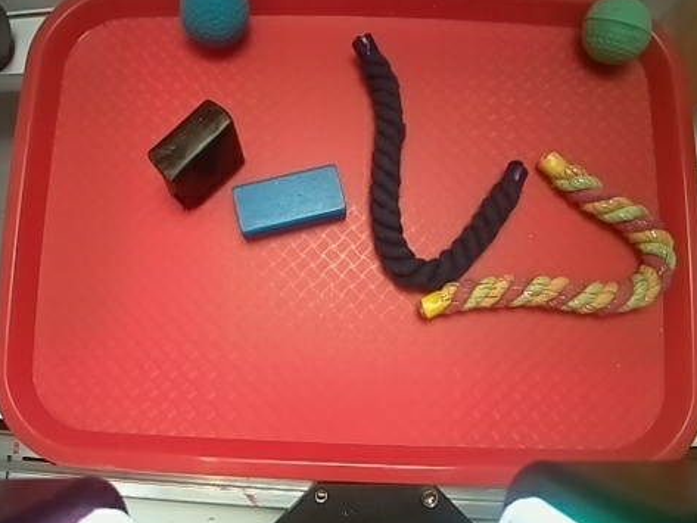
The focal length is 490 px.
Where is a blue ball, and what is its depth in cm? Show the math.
Pixel: (212, 8)
Endpoints: (180, 10), (249, 10)
Apparent size = 249 - 180 = 69 px
True size ≈ 4.2 cm
Distance from the camera = focal length * true size / apparent size = 490 * 4.2 / 69 = 29.8 cm
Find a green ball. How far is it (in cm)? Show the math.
Pixel: (618, 28)
Endpoints: (582, 29), (652, 29)
Apparent size = 652 - 582 = 70 px
True size ≈ 4.1 cm
Distance from the camera = focal length * true size / apparent size = 490 * 4.1 / 70 = 28.7 cm
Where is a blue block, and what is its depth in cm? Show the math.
Pixel: (291, 199)
Endpoints: (237, 214), (342, 190)
Apparent size = sqrt((342 - 237)^2 + (214 - 190)^2) = 108 px
True size ≈ 6.3 cm
Distance from the camera = focal length * true size / apparent size = 490 * 6.3 / 108 = 28.6 cm
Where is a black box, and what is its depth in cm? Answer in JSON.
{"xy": [196, 152], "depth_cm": 26.0}
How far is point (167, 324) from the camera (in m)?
0.291
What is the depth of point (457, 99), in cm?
29.6
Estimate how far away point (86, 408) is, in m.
0.288
